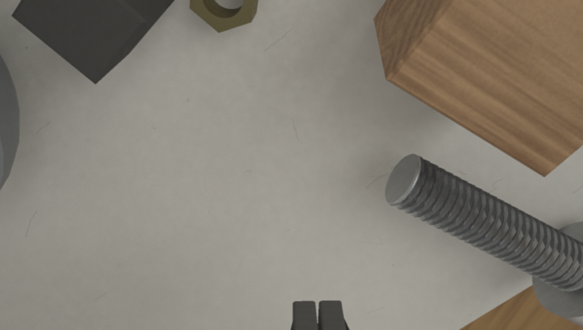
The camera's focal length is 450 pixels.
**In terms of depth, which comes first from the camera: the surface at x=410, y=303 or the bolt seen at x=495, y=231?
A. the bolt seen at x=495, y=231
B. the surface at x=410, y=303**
A

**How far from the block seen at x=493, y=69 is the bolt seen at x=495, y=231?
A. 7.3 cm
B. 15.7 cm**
A

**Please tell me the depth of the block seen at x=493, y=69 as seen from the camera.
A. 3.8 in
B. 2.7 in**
A

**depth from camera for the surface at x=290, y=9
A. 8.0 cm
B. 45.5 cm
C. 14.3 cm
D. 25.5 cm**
C

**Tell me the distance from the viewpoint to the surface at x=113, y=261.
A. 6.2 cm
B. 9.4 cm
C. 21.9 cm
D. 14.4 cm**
C

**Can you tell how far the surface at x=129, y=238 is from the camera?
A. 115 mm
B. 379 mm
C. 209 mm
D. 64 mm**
C

